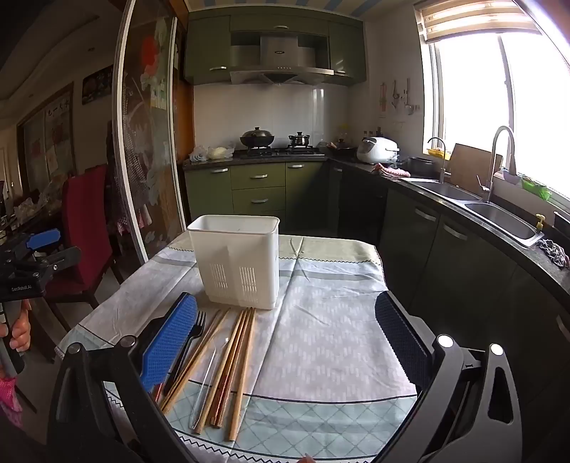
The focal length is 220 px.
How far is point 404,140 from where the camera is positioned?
4.947 ft

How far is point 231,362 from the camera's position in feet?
0.918

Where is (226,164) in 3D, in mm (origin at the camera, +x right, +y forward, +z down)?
(-472, 1741, -592)

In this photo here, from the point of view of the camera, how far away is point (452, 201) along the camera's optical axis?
733 millimetres

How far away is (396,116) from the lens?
60.31 inches

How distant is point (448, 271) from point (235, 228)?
0.826 meters

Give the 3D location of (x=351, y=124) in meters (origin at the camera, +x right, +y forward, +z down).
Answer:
(0.766, 2.151, -1.237)

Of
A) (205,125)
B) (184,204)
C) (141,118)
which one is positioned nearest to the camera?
(141,118)

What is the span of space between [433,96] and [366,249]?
61.64 inches

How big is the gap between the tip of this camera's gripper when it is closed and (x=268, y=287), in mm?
233

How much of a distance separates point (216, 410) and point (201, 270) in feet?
0.771

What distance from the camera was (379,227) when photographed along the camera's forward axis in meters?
1.208

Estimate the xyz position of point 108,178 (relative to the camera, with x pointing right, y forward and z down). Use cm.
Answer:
(-109.1, 102.2, -35.4)

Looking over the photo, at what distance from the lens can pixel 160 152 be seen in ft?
4.015

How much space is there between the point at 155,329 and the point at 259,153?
205.9 cm

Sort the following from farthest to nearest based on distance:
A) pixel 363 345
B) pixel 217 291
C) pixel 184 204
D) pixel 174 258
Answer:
pixel 184 204, pixel 174 258, pixel 217 291, pixel 363 345

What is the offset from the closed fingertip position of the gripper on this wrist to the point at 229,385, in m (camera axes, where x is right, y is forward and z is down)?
(-0.074, 0.115, 0.169)

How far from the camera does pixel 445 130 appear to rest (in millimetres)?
1166

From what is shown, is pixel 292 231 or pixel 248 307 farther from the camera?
pixel 292 231

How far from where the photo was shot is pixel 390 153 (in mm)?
1445

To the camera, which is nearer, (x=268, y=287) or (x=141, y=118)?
(x=268, y=287)

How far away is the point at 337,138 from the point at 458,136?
144.1 cm

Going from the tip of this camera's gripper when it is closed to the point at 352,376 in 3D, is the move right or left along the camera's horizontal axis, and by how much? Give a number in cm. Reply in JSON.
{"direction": "right", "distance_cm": 9.7}

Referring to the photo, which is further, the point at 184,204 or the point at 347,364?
the point at 184,204

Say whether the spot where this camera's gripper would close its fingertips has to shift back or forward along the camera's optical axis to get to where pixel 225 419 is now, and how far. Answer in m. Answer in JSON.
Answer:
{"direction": "forward", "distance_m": 0.067}

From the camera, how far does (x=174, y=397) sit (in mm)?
212

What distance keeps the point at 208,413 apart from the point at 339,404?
6.74 inches
